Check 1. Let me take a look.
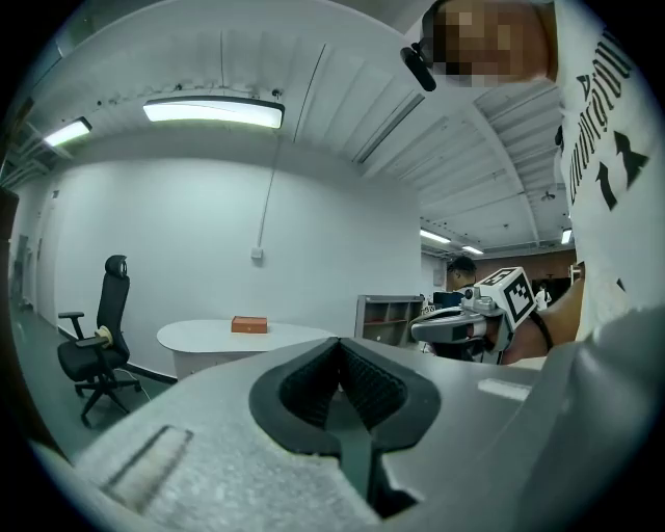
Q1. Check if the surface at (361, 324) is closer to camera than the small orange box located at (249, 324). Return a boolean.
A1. False

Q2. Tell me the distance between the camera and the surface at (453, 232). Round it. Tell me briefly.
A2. Roughly 3.7 meters.

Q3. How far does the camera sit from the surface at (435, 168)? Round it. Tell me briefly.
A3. Estimated at 1.7 meters.

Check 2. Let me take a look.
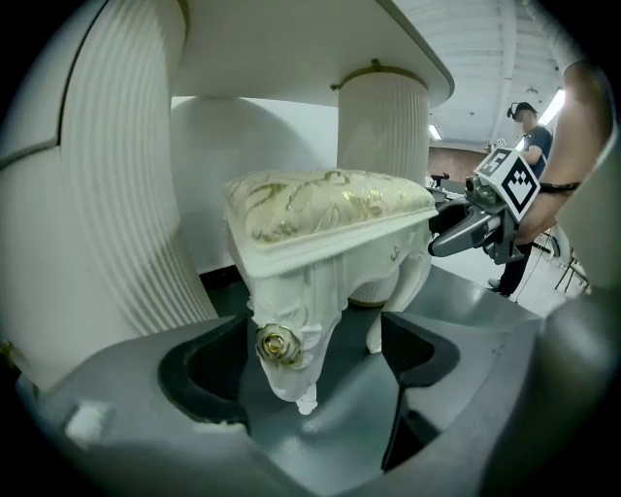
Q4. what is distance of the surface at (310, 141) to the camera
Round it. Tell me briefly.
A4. That's 0.6 meters.

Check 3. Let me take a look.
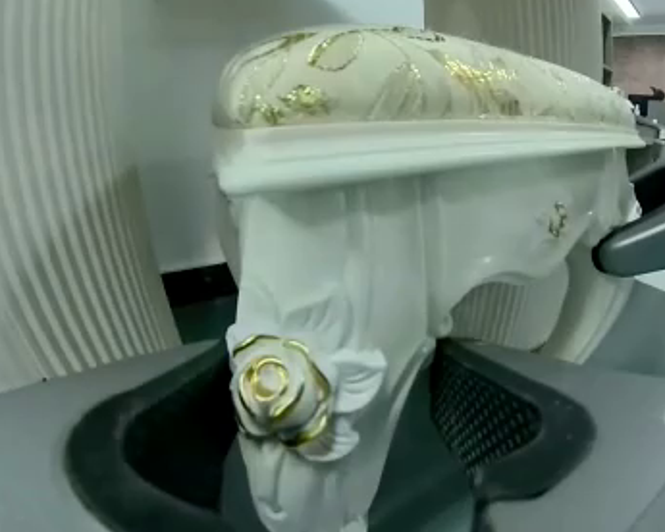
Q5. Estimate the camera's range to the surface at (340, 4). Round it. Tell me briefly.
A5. I'd estimate 0.5 meters.

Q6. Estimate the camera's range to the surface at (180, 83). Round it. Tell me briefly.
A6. It's 0.5 meters away.

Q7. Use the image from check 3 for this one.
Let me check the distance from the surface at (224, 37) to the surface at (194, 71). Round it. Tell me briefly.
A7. Close to 0.1 meters.

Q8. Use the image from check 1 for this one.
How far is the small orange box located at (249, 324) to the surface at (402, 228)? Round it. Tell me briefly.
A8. Estimated: 2.0 meters.

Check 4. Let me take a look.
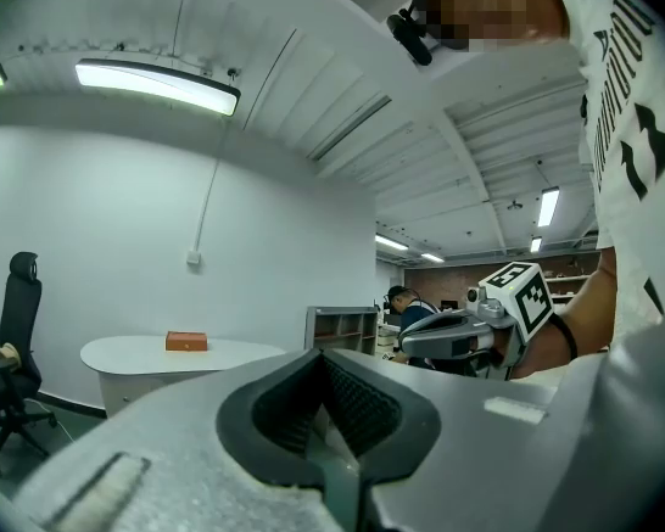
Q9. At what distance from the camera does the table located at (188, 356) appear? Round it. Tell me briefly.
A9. About 0.8 meters.

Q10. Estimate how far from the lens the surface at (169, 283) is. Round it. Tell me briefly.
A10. 1.0 meters from the camera.

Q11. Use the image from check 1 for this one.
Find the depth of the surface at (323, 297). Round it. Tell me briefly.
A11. The surface at (323, 297) sits about 1.5 meters away.

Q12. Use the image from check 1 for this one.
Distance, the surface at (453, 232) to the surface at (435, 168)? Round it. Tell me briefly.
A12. The distance is about 2.8 meters.

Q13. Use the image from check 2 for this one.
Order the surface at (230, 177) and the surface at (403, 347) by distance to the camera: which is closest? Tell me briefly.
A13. The surface at (403, 347) is closest.

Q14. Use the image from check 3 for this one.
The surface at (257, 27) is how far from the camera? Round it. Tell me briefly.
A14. 0.5 meters, roughly.

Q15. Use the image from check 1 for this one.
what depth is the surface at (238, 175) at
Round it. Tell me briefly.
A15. 1.3 meters.

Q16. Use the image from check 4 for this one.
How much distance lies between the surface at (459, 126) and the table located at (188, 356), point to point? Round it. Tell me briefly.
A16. Straight line: 2.6 meters.

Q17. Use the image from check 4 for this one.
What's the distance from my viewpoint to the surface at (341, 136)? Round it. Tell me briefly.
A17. Its depth is about 1.5 meters.

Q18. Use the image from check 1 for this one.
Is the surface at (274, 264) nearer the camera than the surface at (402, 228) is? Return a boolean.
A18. True

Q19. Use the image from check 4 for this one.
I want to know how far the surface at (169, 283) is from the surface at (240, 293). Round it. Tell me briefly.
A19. Estimated: 0.5 meters.

